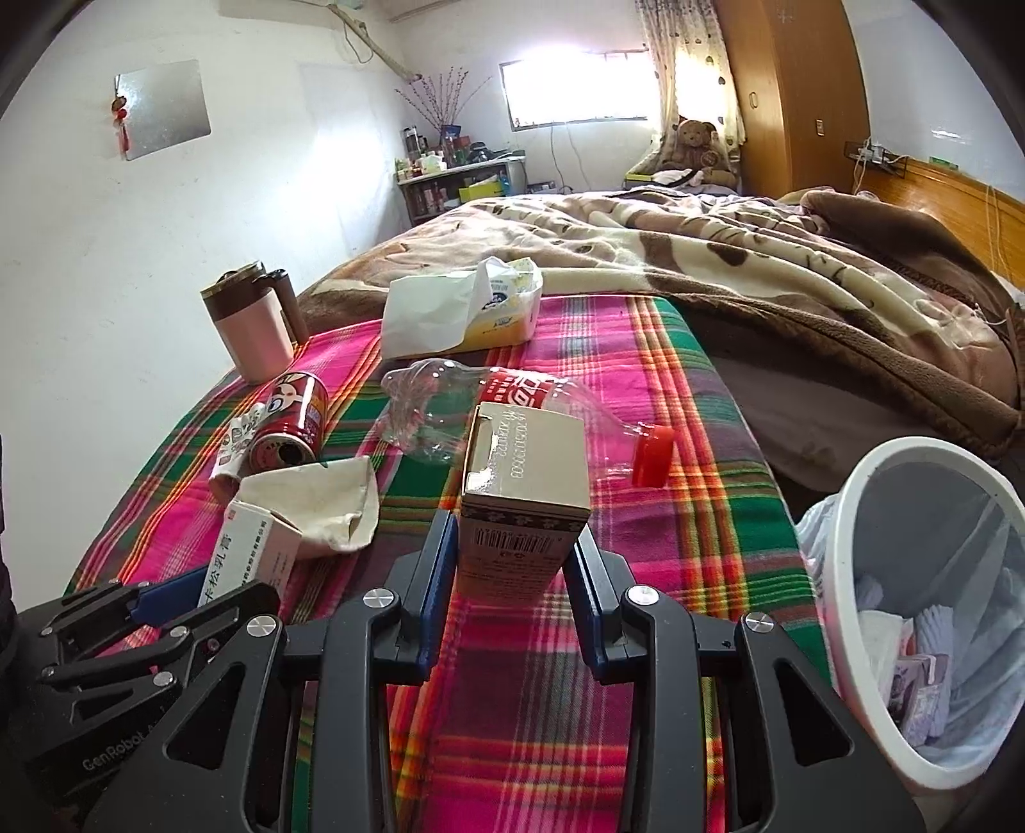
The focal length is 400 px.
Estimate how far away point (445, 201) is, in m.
2.196
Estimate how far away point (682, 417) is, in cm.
23.3
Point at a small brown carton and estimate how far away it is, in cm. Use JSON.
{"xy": [526, 487], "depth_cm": 8.7}
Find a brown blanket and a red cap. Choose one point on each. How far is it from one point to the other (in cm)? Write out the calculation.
Brown blanket: pixel (737, 270), depth ~ 53.1 cm
Red cap: pixel (654, 455), depth ~ 16.8 cm
Gap across the image ~ 41.7 cm
Depth gap = 53.1 - 16.8 = 36.3 cm
Straight-line distance = sqrt(gap across the image**2 + depth gap**2) = sqrt(41.7**2 + 36.3**2) = 55.3 cm
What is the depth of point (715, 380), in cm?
26.2
